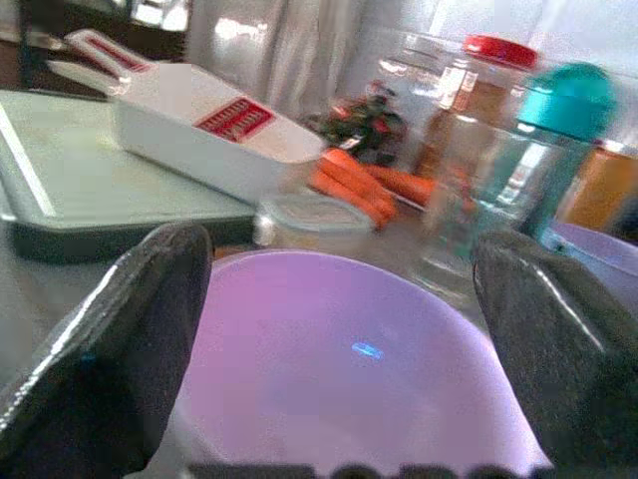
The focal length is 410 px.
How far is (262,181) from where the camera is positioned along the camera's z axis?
1.119 feet

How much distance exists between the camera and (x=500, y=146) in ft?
0.95

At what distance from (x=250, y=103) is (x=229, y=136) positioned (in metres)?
0.06

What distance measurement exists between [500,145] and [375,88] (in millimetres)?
393

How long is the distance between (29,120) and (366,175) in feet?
1.12

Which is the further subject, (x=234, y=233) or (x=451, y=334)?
(x=234, y=233)

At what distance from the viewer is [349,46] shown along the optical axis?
0.85m

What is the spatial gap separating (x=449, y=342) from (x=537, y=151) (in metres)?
0.18

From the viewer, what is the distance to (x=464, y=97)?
1.958ft

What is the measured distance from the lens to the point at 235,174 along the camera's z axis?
0.35m

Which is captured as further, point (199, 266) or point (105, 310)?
point (199, 266)

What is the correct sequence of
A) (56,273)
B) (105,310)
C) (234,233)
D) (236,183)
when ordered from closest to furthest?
(105,310)
(56,273)
(234,233)
(236,183)

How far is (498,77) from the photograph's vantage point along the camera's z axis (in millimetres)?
563

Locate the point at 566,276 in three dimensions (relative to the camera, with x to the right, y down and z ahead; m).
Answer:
(0.043, 0.007, 0.069)

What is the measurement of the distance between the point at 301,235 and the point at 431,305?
0.403 ft

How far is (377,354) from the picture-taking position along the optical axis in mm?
189

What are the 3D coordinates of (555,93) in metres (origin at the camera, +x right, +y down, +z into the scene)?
(0.199, -0.116, 0.333)

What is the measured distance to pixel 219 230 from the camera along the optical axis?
0.960 feet

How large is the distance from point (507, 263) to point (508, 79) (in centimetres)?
57.4

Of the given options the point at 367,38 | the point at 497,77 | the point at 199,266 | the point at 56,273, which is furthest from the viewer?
the point at 367,38

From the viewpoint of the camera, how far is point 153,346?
6.6 cm

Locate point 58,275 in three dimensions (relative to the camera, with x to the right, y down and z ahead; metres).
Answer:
(-0.136, 0.022, 0.212)

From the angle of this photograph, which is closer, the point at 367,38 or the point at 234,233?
the point at 234,233
